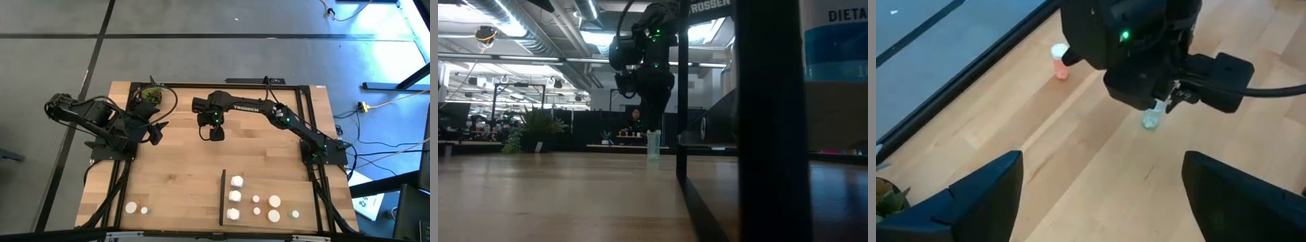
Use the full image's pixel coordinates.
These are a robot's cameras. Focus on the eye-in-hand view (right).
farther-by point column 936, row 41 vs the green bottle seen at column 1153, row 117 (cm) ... 129.6
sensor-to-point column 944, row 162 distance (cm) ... 43.1
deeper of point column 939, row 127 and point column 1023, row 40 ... point column 1023, row 40
